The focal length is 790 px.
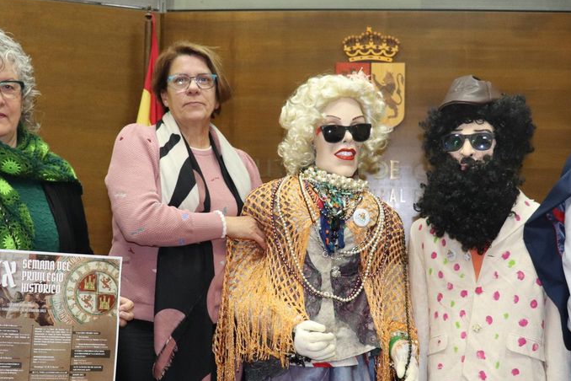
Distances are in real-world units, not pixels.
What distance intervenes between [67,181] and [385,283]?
0.97 meters

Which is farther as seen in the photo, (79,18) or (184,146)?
(79,18)

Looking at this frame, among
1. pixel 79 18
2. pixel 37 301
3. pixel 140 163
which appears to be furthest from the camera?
pixel 79 18

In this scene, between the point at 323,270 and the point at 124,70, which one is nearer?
the point at 323,270

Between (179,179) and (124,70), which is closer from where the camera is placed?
(179,179)

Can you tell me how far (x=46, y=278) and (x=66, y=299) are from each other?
75mm

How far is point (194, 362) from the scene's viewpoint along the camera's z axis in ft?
7.55

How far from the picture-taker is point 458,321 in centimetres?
222

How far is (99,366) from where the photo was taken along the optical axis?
2.10 m

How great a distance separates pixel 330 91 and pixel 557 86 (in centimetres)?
222

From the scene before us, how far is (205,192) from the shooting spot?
2464 millimetres

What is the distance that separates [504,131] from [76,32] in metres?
2.63

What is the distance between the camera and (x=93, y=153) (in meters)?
4.25

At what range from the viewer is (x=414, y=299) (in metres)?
2.34

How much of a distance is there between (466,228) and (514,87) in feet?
7.10

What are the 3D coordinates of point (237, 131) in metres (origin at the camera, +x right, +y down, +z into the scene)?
(-0.26, -0.32, 4.33)

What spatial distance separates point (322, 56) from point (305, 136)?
6.40 ft

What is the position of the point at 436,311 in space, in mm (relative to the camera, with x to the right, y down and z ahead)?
(440, 352, 2273)

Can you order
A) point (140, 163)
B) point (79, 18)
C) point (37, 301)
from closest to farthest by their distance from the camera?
point (37, 301) < point (140, 163) < point (79, 18)

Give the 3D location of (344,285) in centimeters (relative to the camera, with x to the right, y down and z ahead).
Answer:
(17, 27, 221)

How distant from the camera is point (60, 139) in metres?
4.20

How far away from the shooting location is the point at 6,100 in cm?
218

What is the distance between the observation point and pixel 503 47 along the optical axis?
417 centimetres
